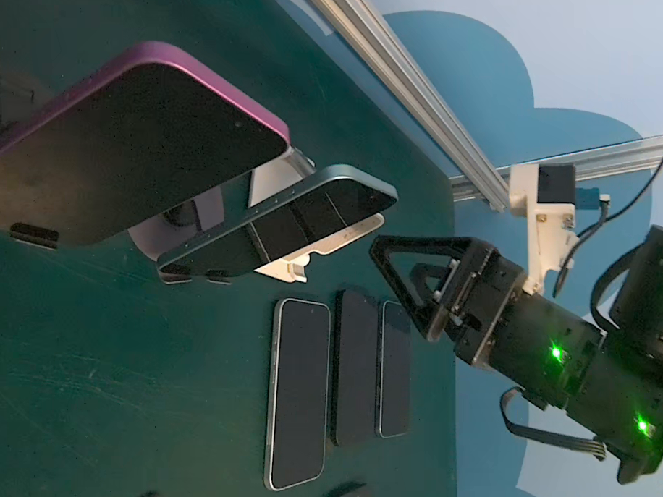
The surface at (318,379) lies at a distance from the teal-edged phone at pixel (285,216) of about twenty-four centimetres.
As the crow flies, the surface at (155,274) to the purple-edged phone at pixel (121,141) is sixteen centimetres.
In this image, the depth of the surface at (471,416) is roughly seventy-six centimetres.
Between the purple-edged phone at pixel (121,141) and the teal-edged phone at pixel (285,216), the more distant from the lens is the teal-edged phone.
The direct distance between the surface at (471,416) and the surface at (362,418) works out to thirty-two centimetres.
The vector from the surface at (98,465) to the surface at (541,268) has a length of twenty-nine centimetres.
